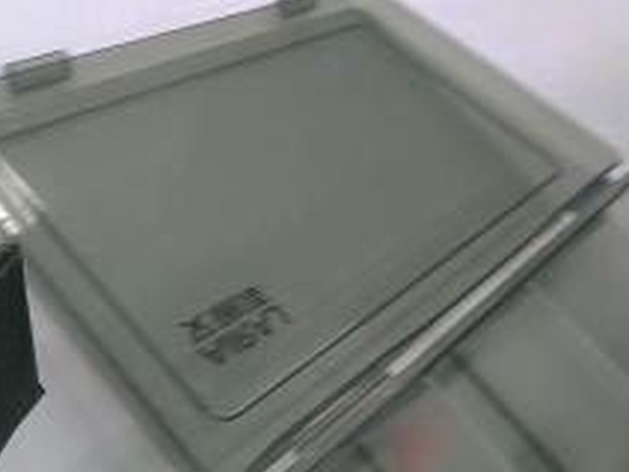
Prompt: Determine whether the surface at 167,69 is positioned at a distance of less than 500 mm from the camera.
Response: Yes

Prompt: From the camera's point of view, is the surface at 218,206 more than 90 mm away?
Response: Yes

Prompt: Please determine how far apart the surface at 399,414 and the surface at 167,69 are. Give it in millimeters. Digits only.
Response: 146

